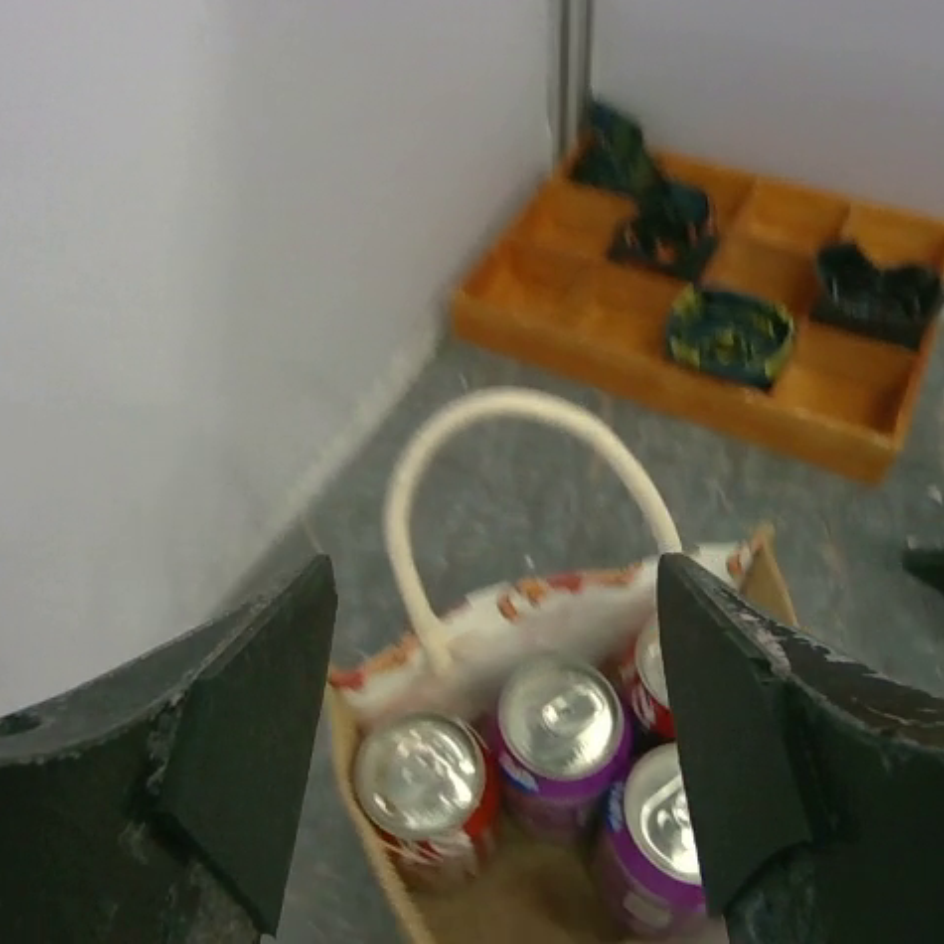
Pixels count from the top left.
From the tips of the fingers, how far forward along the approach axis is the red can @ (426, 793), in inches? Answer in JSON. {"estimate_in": 0.8}
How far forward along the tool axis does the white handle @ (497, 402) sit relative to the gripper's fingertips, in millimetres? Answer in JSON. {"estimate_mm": 126}
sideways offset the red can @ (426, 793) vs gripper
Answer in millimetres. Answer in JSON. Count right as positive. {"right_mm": -30}
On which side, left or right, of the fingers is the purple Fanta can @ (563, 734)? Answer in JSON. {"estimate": "right"}
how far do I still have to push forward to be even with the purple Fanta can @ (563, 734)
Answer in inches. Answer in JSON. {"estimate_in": 1.8}
